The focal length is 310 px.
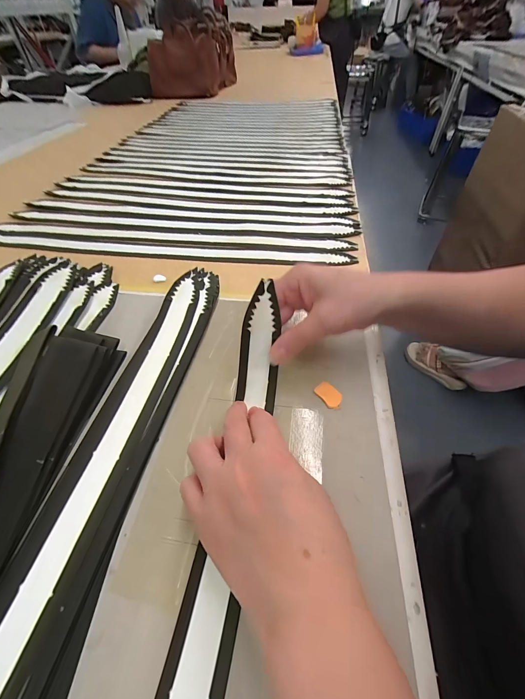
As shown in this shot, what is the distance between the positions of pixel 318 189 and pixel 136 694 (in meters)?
0.674

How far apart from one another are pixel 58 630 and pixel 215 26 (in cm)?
185.0

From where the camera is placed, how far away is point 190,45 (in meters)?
1.113

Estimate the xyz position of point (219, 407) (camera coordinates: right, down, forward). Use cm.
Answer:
(-3.9, 5.4, 28.2)

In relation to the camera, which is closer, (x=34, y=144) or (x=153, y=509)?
(x=153, y=509)

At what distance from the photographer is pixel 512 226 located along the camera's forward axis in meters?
1.321

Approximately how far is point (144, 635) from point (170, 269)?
36.8cm

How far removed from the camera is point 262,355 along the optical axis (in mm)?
281

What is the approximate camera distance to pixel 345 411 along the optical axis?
0.278 m

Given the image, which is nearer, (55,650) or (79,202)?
(55,650)

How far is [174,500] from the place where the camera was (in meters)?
0.230

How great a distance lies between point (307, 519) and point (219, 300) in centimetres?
27.0

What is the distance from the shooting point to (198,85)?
115.5cm

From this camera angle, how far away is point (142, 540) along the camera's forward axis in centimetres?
21.4

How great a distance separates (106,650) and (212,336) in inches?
9.48

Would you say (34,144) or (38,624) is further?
(34,144)

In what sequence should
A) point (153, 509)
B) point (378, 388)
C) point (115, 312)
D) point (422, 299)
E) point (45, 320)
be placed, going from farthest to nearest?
point (115, 312)
point (45, 320)
point (378, 388)
point (422, 299)
point (153, 509)

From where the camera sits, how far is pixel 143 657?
0.178 metres

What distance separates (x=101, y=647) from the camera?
0.182 m

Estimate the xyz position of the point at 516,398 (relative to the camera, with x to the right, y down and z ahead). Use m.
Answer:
(0.704, 0.134, 0.847)

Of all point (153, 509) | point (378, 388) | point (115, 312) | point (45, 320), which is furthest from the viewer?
point (115, 312)

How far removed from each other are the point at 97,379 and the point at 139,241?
26.5 cm

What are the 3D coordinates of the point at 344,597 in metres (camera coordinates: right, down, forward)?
(0.039, 0.118, 0.146)
